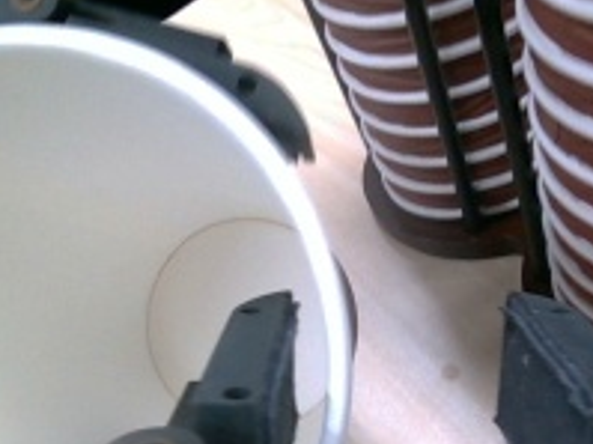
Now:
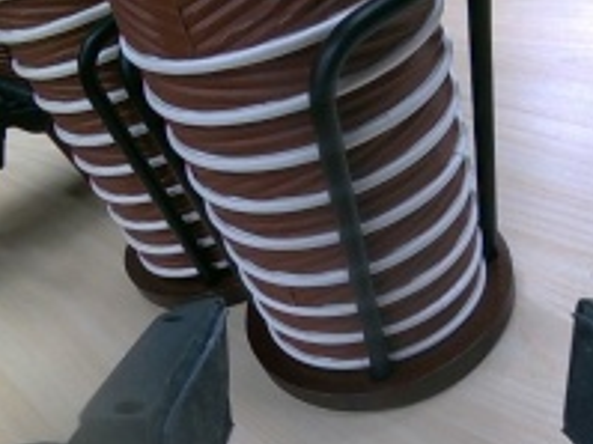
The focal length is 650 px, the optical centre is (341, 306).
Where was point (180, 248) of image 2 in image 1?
[451, 189]
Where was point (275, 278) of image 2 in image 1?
out of view
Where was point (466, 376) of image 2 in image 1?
out of view
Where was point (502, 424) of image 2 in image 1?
out of view
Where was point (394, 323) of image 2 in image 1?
out of view
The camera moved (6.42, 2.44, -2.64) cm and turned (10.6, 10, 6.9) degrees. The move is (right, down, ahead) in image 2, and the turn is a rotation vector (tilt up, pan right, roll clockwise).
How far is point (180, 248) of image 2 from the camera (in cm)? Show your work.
Match in image 1: (451, 189)
Lens distortion: small
With the camera's turn undone = (451, 189) rotated by (-10.6, -10, -6.9) degrees = (328, 306)
Shift in x = 328 − 180 = 148 px
Pixels from centre = 328 − 341 = -13 px
Depth = (focal length × move right − pixels from centre × move ahead) ÷ shift = (650 × 6.42 − (-13) × (-2.64)) ÷ 148 = (4173 − 34.32) ÷ 148 = 4138.68 ÷ 148 = 28.0 cm
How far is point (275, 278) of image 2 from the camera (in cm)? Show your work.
Match in image 1: out of view, so can't triangulate
Estimated depth ≈ 20.2 cm
